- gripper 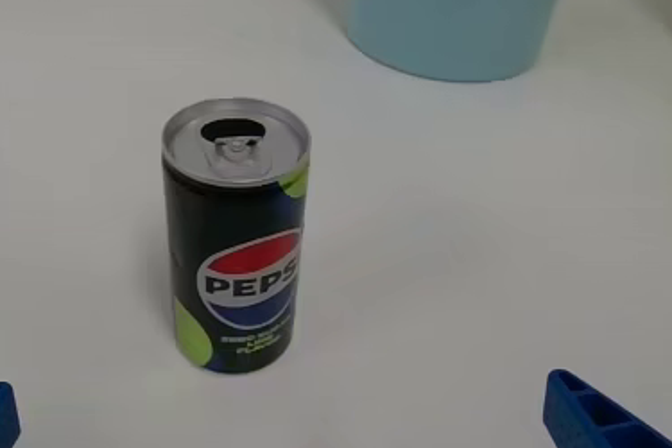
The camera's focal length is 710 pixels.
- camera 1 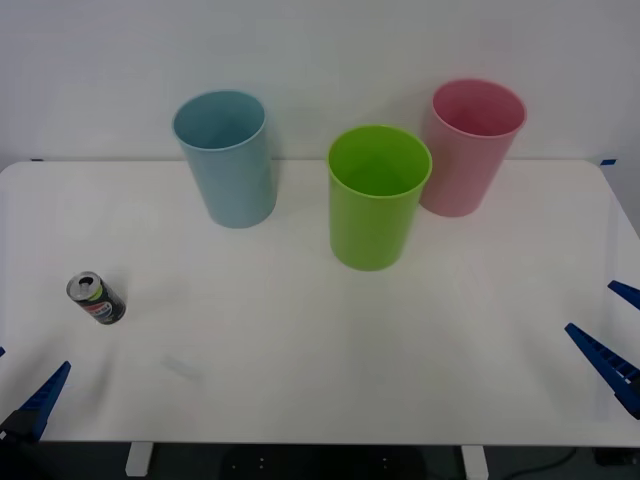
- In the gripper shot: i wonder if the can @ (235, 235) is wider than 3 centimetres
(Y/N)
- Y
